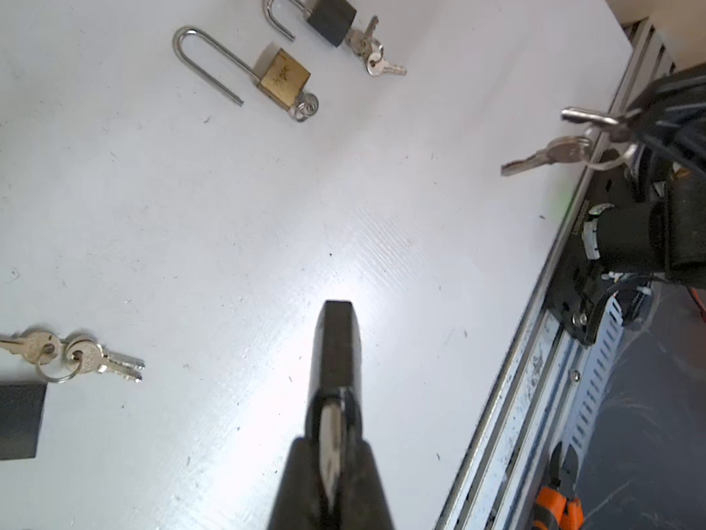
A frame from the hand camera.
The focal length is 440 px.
Question: Estimate the distance that separates the spot at pixel (326, 244) and the spot at pixel (22, 445).
[1] 7.6 in
[2] 11.1 in
Answer: 1

Question: Estimate the distance that separates the spot at pixel (396, 3) and the spot at pixel (156, 118).
[1] 8.5 in
[2] 12.0 in
Answer: 1

Question: Estimate the distance that separates the spot at pixel (37, 501) and the spot at pixel (691, 330).
[1] 14.9 in
[2] 25.8 in
Answer: 2

Question: Which is nearer to us in this shot, the spot at pixel (144, 488) or the spot at pixel (691, 330)?
[1] the spot at pixel (144, 488)
[2] the spot at pixel (691, 330)
Answer: 1

Question: Find the distance between the spot at pixel (37, 501) and the camera.
[1] 3.1 in
[2] 1.8 in
[3] 5.2 in
[4] 8.7 in
Answer: 4

Question: How far into the scene is the spot at pixel (22, 445), counting from the camera?
[1] 17.3 in
[2] 8.2 in
[3] 36.4 in
[4] 76.3 in
Answer: 2

Question: Which of these is closer to the viewer: the spot at pixel (156, 118) or the spot at pixel (326, 244)?
[1] the spot at pixel (156, 118)
[2] the spot at pixel (326, 244)
Answer: 1

